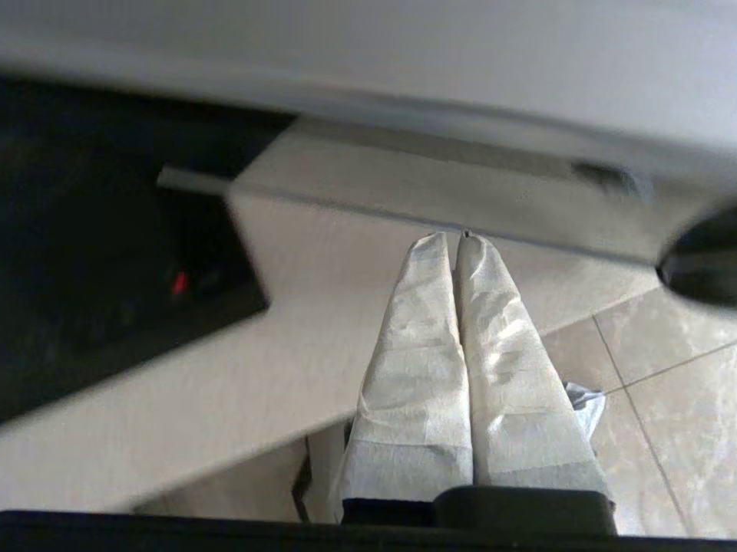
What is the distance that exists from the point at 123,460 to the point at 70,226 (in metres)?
0.199

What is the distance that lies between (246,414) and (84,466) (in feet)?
0.498

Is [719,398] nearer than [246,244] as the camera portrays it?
No

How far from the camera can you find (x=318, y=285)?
0.390 meters

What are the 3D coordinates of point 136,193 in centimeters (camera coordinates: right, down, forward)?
(-18.8, -6.7, 41.5)

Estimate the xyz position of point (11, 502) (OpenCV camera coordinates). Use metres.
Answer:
(-0.305, 0.195, 0.443)

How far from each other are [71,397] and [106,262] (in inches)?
4.65

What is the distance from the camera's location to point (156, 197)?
41.2 cm

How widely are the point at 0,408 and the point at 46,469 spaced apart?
0.066 meters

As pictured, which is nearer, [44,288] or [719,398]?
[44,288]

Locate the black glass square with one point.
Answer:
(61,252)

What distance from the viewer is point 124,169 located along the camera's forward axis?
418 mm

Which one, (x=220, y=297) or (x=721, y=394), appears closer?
(x=220, y=297)

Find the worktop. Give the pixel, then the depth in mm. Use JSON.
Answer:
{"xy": [138, 399], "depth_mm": 418}

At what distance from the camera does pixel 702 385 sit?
3.532ft

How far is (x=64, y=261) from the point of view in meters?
0.428

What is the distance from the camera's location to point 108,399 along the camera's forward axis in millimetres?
423

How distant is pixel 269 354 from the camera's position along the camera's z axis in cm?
39.8

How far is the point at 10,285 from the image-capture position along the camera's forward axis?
17.25 inches
